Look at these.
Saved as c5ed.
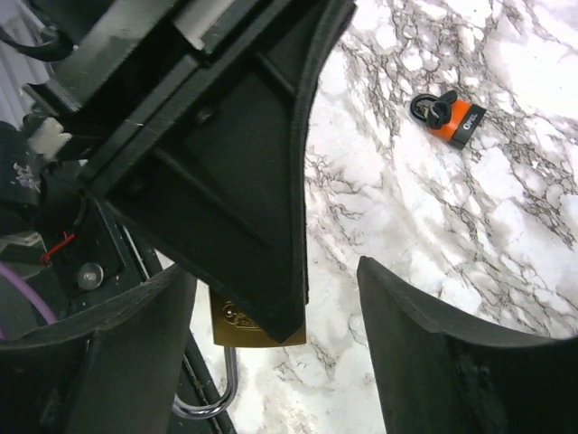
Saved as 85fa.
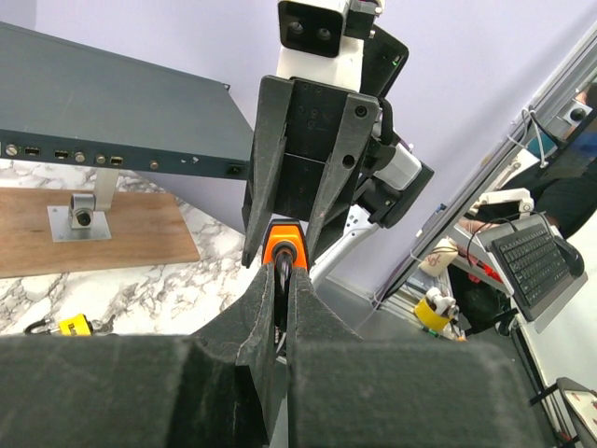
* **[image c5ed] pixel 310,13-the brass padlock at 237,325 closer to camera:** pixel 310,13
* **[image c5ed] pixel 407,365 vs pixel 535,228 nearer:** pixel 407,365
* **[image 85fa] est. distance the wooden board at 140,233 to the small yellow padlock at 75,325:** 260mm
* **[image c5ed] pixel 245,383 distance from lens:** 354mm
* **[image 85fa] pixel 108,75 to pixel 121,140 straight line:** 188mm
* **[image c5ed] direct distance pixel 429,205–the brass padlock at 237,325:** 290mm
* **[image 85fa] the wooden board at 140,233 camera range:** 781mm
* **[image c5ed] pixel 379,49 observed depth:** 411mm
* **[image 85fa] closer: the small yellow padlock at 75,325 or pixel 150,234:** the small yellow padlock at 75,325
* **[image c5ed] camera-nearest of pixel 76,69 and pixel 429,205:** pixel 76,69
